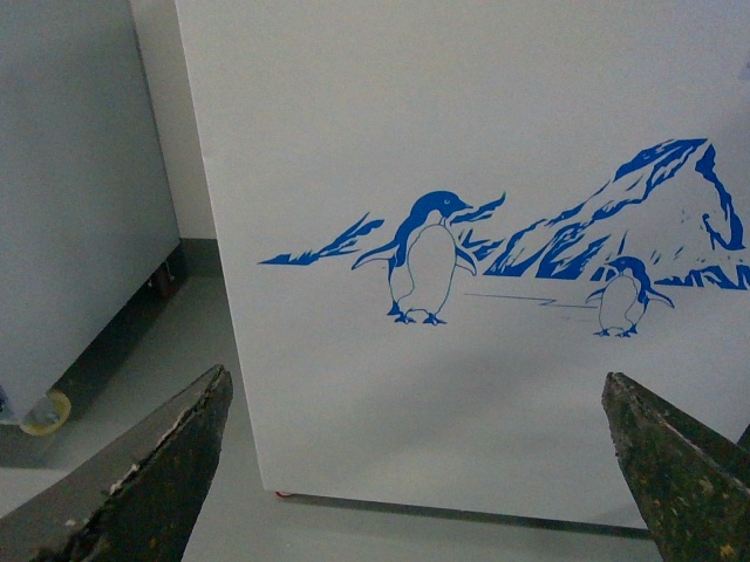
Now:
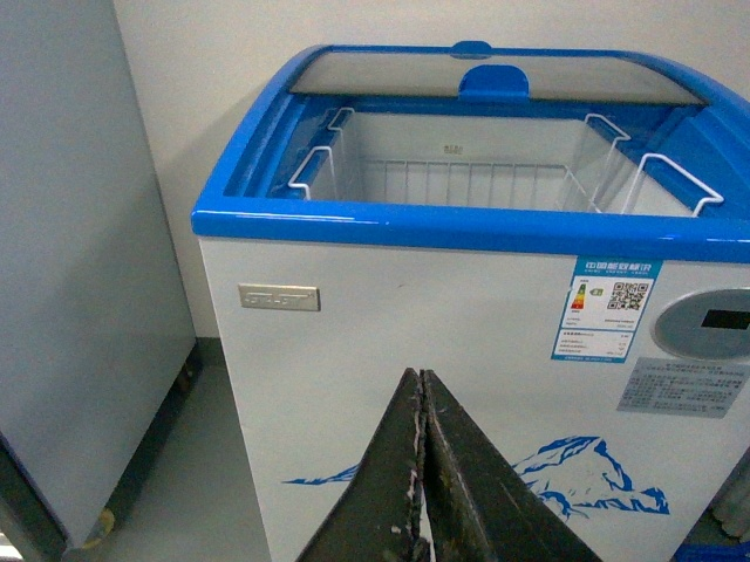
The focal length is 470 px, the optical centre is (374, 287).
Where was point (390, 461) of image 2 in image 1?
on the gripper
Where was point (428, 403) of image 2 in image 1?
on the gripper
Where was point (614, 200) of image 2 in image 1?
hidden
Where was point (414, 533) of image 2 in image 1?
on the gripper
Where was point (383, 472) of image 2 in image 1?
on the gripper
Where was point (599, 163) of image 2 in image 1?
hidden
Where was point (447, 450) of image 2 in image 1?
on the gripper
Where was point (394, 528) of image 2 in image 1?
on the gripper
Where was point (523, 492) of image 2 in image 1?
on the gripper
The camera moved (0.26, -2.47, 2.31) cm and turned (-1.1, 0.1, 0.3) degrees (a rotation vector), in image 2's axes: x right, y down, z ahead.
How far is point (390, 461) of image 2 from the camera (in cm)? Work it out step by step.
Same point in image 1: it moves with the camera, so can't triangulate
Depth ~ 7.1 cm
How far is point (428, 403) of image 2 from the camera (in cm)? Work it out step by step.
Same point in image 1: it moves with the camera, so can't triangulate
Depth ~ 8.5 cm
